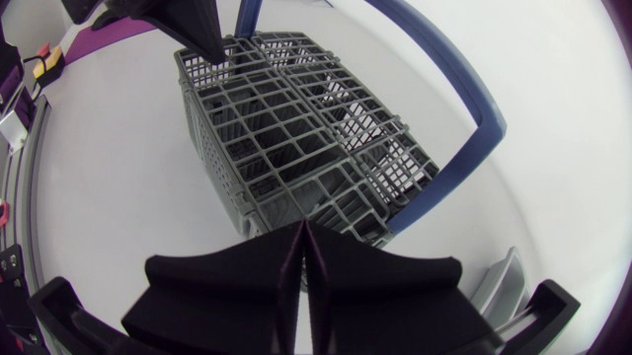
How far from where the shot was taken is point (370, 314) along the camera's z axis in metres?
0.04

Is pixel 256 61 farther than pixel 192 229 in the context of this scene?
No

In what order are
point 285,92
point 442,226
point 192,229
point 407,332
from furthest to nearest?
point 442,226 > point 192,229 > point 285,92 > point 407,332

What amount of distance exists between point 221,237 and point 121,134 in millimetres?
200

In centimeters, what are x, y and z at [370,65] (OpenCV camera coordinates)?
(15.4, -24.3, 48.8)

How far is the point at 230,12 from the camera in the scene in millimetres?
477

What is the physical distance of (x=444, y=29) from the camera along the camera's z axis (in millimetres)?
437

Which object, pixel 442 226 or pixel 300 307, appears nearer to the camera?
pixel 300 307

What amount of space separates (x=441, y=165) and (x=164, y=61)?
1.790ft

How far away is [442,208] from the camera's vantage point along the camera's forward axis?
0.31 meters

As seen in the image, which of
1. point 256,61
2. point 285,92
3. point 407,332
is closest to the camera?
point 407,332

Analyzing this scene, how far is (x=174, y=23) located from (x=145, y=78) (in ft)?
0.84

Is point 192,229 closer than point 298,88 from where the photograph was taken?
No

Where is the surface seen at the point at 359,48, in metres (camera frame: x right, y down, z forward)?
(0.141, -0.312, 0.527)

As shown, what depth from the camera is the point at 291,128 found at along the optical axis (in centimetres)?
13.8

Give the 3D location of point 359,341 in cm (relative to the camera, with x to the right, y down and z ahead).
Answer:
(1.0, 3.2, 3.1)

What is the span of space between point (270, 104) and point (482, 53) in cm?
57.6

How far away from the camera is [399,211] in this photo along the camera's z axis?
12.4 cm

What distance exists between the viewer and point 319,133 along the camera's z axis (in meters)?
0.14

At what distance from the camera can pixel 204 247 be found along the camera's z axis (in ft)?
0.64

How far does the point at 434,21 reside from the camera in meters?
0.45

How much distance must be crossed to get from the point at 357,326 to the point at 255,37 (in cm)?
22.4

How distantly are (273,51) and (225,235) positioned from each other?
184mm
